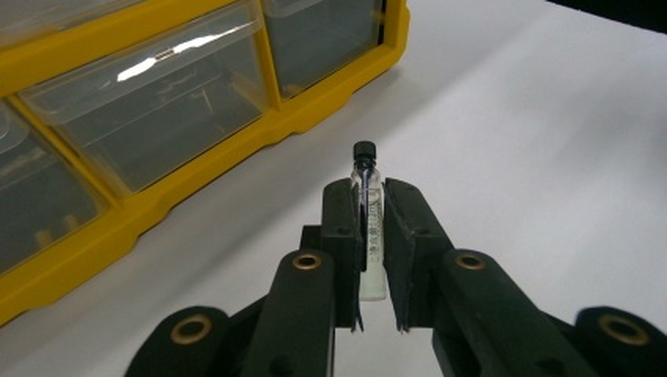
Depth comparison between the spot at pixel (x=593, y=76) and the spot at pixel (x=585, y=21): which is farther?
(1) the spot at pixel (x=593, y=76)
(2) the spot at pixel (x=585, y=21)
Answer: 2
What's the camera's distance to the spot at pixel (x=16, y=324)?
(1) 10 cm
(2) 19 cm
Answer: 2
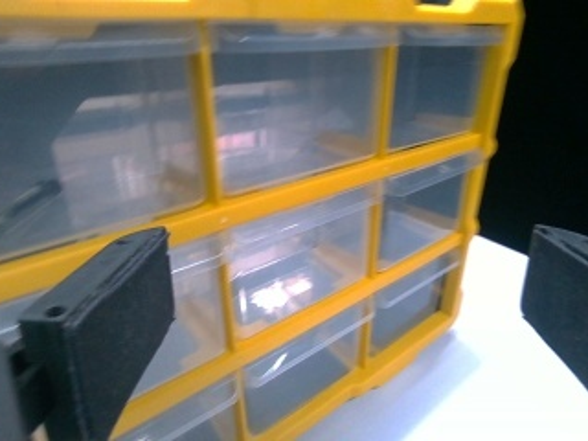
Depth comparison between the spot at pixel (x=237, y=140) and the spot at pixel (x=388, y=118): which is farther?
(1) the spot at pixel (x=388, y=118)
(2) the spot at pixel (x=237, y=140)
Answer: 1
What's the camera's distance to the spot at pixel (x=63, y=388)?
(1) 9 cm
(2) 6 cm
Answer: 2
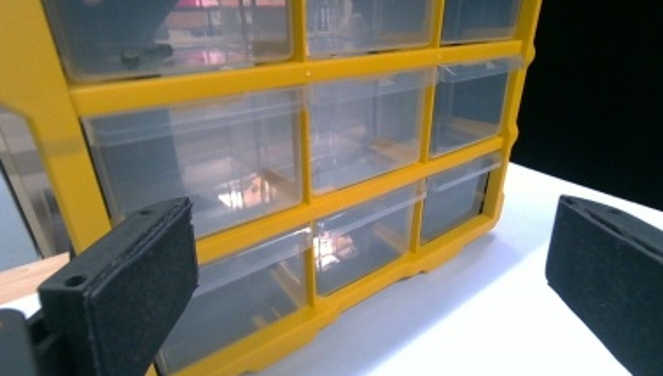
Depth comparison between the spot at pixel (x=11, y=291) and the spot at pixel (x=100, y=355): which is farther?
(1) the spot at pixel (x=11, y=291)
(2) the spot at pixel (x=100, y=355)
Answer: 1
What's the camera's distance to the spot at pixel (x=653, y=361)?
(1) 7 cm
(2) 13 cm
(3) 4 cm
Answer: 1
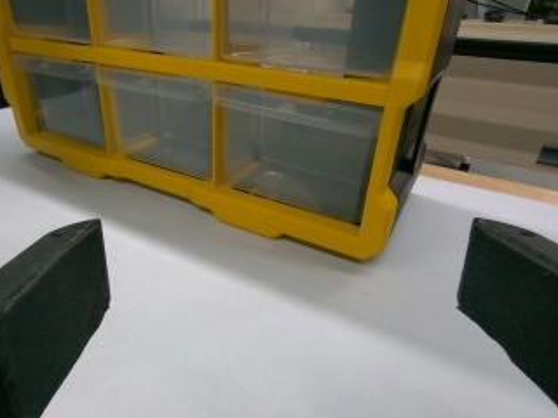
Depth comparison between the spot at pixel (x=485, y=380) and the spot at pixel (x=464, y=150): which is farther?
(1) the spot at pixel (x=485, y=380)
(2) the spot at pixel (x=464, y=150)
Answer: 2
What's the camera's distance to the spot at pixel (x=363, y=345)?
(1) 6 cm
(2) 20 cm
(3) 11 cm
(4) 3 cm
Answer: 2
